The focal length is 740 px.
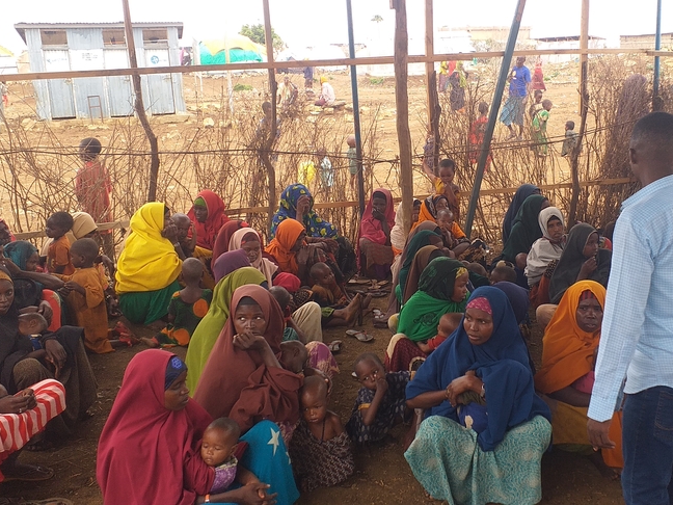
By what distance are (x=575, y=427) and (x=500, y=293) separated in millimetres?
846

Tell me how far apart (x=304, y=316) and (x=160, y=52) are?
18354mm

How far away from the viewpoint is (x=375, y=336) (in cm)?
604

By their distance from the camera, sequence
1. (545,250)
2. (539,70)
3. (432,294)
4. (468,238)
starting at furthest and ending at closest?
(539,70)
(468,238)
(545,250)
(432,294)

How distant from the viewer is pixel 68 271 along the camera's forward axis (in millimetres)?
6152

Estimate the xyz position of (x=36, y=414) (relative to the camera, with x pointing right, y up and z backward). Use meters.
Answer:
(-1.54, -0.83, -4.01)

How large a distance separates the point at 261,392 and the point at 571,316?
1.72 meters

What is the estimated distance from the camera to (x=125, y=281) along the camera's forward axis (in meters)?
6.29

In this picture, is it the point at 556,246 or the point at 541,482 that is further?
the point at 556,246

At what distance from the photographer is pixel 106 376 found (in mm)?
5553

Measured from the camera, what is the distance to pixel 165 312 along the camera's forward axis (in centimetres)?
634

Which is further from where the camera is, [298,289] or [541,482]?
[298,289]

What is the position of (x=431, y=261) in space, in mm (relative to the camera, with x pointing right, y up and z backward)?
(635, -59, -4919)

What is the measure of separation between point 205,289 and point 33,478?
2.23 meters

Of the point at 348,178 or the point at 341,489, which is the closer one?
the point at 341,489

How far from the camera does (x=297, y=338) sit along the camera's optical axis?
5.08 m

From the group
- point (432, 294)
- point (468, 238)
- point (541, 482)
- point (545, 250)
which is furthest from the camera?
point (468, 238)

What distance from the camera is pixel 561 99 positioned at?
2275 cm

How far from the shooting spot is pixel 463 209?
26.1ft

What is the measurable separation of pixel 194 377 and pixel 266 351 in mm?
741

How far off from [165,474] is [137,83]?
5024 mm

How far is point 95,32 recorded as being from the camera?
69.0 feet

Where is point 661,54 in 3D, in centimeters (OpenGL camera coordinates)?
(353, 216, -779)
